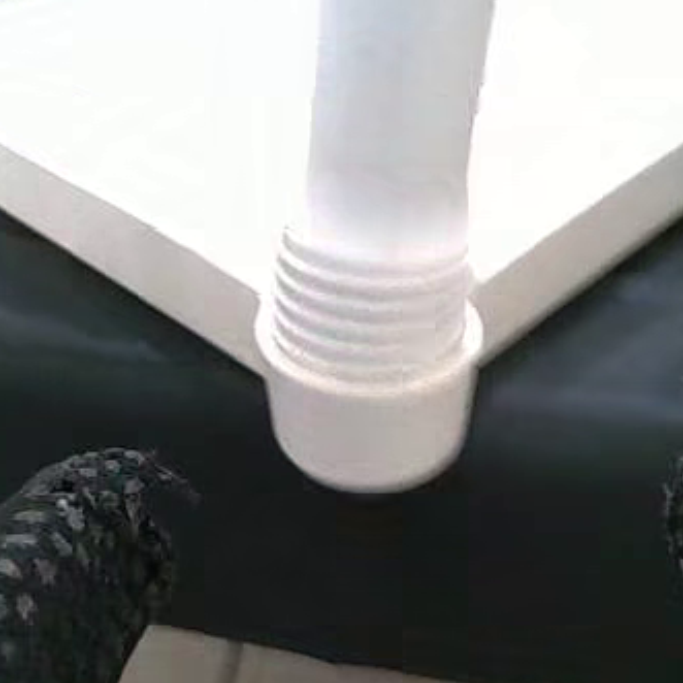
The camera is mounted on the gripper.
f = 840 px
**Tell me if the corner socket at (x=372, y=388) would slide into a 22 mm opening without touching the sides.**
no

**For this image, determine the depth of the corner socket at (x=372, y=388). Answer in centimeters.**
around 20.0 cm

